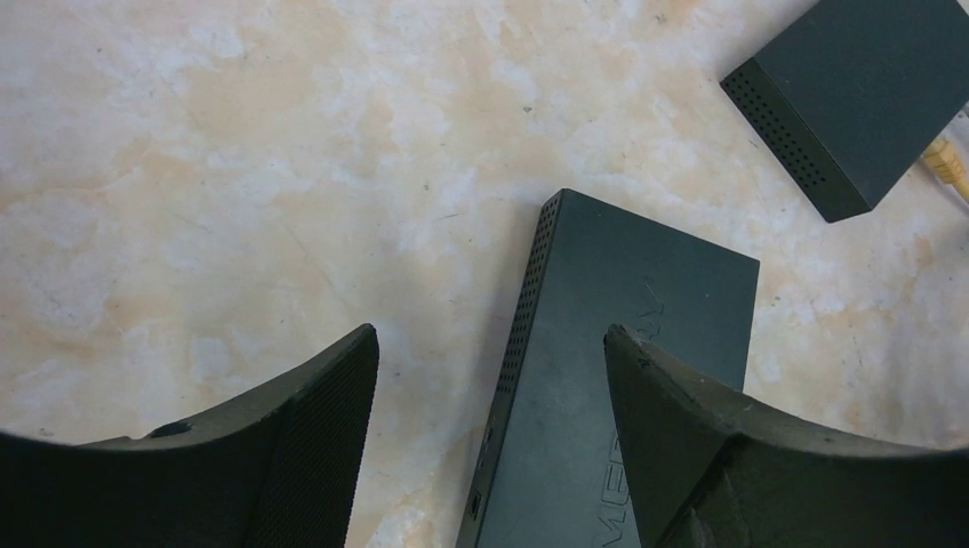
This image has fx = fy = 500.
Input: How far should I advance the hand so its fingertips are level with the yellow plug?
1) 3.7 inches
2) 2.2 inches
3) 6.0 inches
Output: 3)
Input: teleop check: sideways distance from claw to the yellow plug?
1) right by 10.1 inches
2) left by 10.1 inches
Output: 1)
